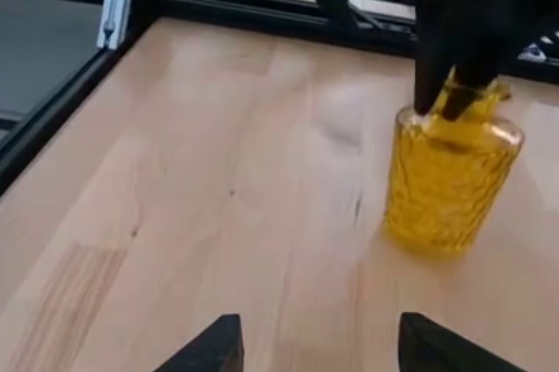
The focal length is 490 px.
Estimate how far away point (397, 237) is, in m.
0.321
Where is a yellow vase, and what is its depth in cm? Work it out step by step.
Position in the image: (453, 158)
Opposite edges: (393, 159), (507, 173)
Apparent span = √((507 − 393)² + (173 − 159)²) = 115 px
True span ≈ 6.5 cm
Distance from the camera = focal length × true span ÷ apparent span = 490 × 6.5 ÷ 115 = 27.7 cm
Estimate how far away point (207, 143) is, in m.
0.383
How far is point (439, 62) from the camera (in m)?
0.248
